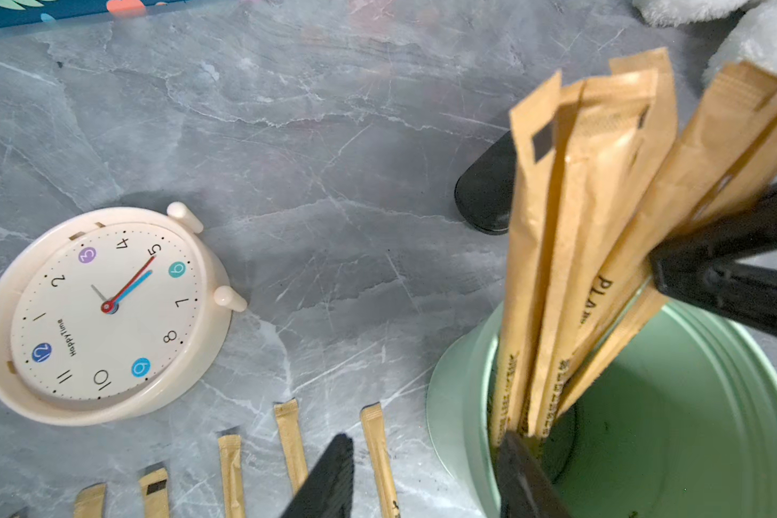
**Question:** Which way should I jog the tool to line it up with the clock, left or right?
**Answer:** left

**Question:** What's the remaining forward stroke to the clock (cm)? A rough figure will do.
**Answer:** ~12 cm

